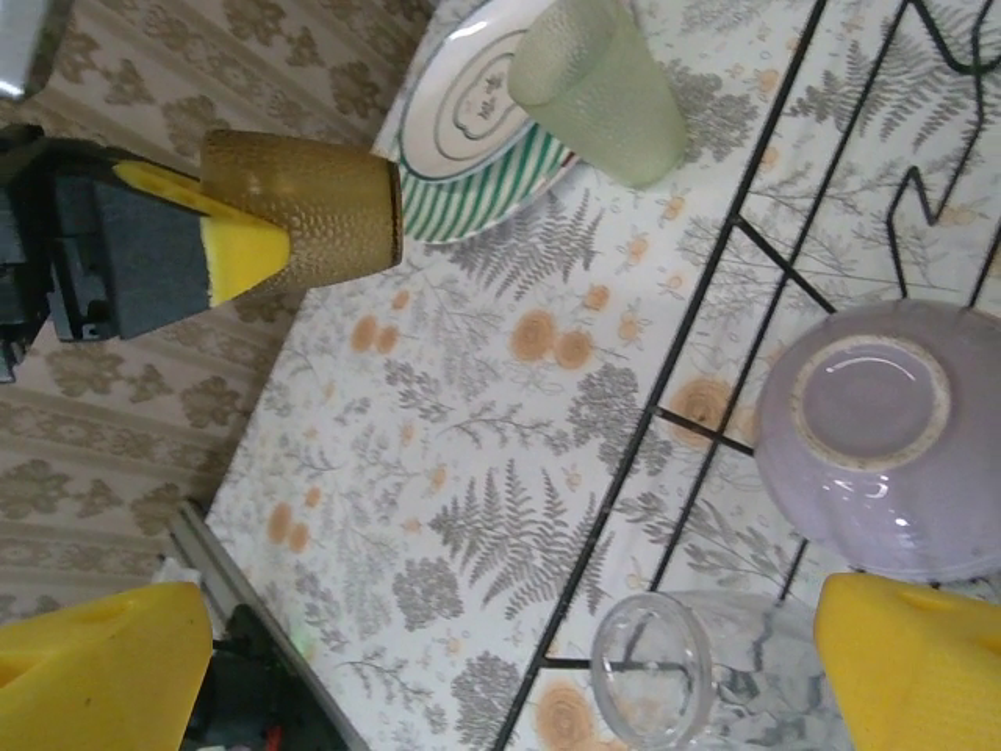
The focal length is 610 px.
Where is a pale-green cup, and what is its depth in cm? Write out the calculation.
Pixel: (602, 86)
Opposite edges: (560, 140), (649, 51)
Size in pixels = √((649 − 560)² + (140 − 51)²) = 126 px
Real size ≈ 7.1 cm
Distance = focal length × real size / size in pixels = 610 × 7.1 / 126 = 34.4 cm
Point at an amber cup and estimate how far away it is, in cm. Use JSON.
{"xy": [305, 196], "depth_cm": 25.2}
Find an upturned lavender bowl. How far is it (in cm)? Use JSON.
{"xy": [884, 431], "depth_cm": 20.9}
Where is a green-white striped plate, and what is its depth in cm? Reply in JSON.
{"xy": [488, 196], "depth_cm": 50.5}
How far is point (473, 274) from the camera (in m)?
0.520
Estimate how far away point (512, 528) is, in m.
0.414
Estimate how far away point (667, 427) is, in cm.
36.3
